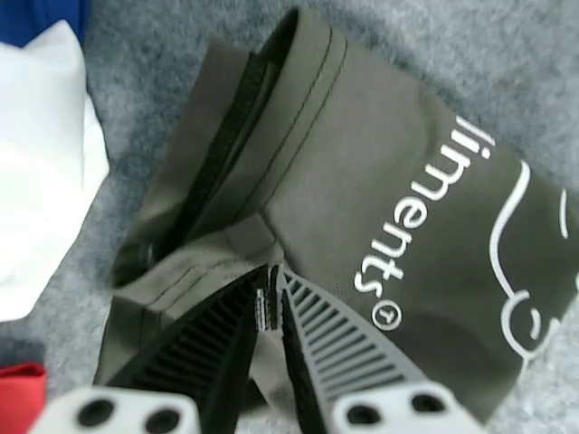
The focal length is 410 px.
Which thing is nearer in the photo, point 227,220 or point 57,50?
point 57,50

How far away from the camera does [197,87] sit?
0.156 meters

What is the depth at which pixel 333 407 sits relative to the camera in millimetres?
74

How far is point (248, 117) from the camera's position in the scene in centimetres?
15.3

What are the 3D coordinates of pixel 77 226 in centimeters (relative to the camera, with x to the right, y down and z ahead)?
(-8.7, 0.4, 16.9)

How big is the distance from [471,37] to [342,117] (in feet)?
0.213

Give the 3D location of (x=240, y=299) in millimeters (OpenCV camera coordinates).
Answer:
(-14, 23, 116)

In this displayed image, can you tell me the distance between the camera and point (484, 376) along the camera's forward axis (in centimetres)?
16.3

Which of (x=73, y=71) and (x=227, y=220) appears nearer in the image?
(x=73, y=71)

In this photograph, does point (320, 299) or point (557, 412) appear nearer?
point (320, 299)

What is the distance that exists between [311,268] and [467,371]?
0.244 ft

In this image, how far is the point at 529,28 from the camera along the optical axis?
0.164 m

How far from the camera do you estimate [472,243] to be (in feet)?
0.526

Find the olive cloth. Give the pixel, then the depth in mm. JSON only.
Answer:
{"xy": [362, 181], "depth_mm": 157}

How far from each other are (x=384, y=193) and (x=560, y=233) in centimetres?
7.1

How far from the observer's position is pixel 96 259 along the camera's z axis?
178mm

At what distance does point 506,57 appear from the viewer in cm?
16.7

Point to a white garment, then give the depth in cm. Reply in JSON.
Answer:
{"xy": [36, 162], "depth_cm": 13.9}

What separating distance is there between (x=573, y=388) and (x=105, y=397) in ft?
0.742
